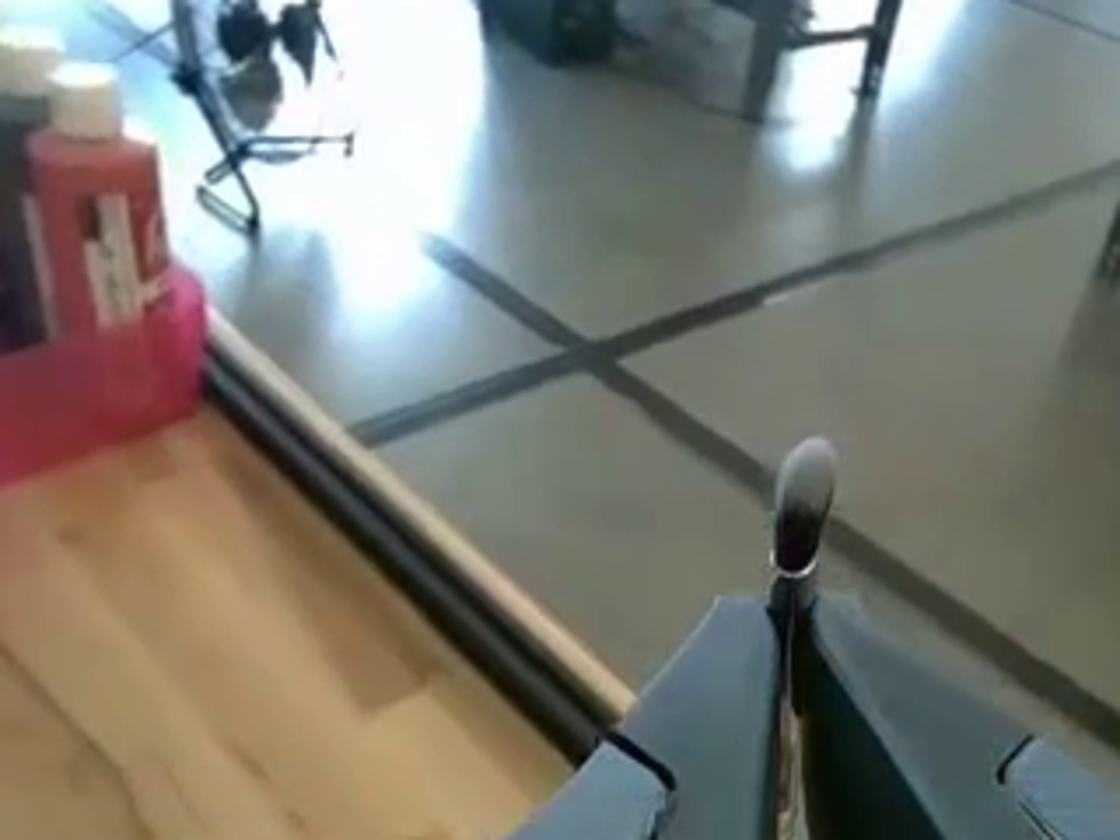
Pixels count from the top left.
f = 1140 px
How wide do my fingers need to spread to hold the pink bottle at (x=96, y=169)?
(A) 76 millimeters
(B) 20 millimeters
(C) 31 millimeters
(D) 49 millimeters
(D)
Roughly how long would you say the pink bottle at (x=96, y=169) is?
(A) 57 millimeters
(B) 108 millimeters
(B)
